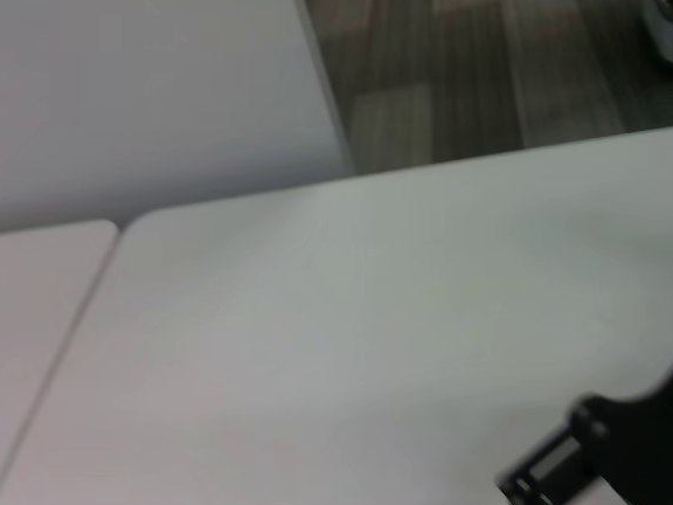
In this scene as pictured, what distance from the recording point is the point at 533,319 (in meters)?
0.433

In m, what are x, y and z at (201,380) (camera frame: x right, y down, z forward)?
(-0.089, 0.085, 0.471)

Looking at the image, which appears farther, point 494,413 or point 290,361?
point 290,361

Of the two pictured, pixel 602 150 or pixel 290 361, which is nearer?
pixel 290 361

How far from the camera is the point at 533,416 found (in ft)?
1.259

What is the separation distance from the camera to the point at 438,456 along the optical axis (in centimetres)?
38.1

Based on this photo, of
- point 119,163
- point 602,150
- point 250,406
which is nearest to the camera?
point 250,406

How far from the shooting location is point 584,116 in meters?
1.850

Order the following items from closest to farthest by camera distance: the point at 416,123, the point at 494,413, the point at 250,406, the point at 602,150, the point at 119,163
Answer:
the point at 494,413, the point at 250,406, the point at 602,150, the point at 119,163, the point at 416,123

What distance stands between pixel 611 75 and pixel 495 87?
12.14 inches

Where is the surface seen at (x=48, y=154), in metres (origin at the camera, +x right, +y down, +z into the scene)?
(-0.254, -0.086, 0.637)

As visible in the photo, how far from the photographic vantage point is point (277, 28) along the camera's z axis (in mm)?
545

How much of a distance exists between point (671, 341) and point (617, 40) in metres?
1.911

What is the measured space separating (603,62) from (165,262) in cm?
176.6

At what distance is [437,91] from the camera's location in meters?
2.126

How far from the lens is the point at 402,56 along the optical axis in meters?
2.348

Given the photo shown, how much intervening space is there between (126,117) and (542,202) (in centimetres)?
34.7

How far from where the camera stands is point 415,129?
2.011 m

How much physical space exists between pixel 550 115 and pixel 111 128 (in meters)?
1.505

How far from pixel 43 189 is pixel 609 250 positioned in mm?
494

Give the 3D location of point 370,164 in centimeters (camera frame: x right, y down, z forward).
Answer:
(9.4, -24.1, 194.5)

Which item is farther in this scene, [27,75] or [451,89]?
[451,89]

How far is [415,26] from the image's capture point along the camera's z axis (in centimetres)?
247.9
